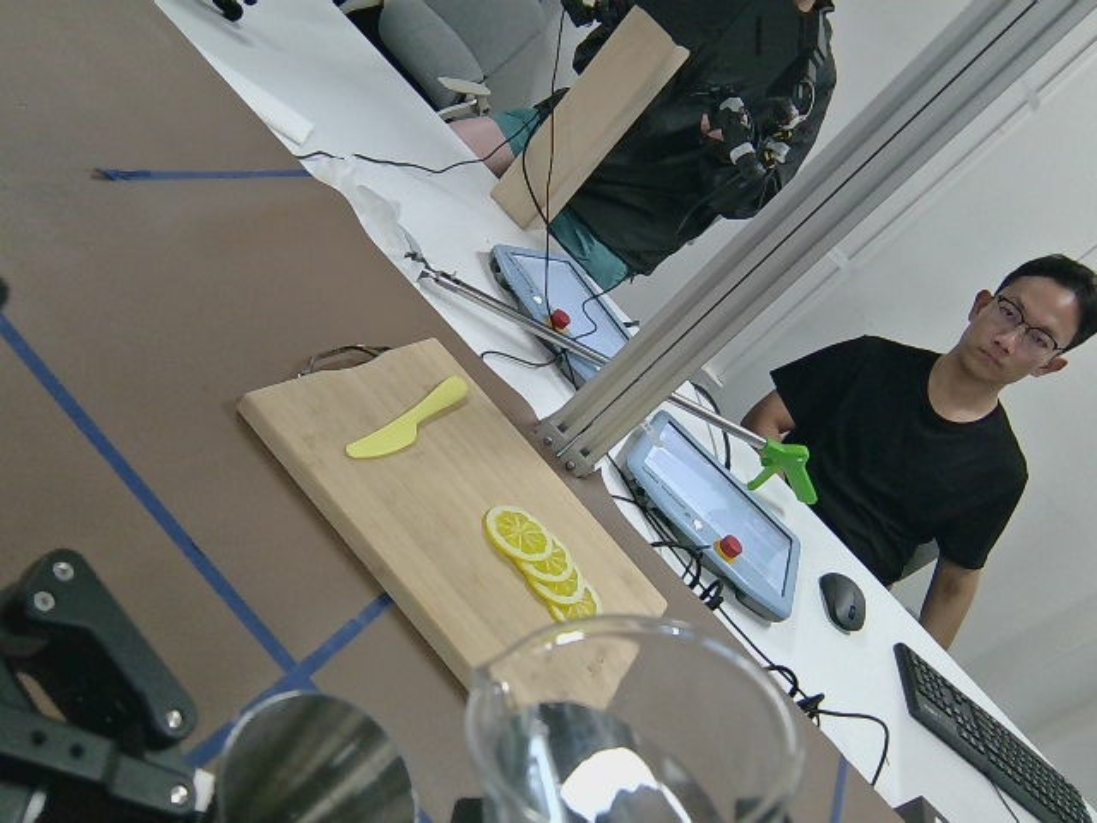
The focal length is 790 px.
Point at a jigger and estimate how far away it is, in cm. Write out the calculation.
Location: (317, 762)
Edges: (221, 756), (401, 756)
Span in pixels = 401 - 221 = 180 px
Physical span: about 4.4 cm
Distance = focal length * physical span / span in pixels = 790 * 4.4 / 180 = 19.3 cm
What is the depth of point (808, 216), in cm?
62.8
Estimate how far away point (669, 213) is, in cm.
164.8
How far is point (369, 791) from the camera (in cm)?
20.1
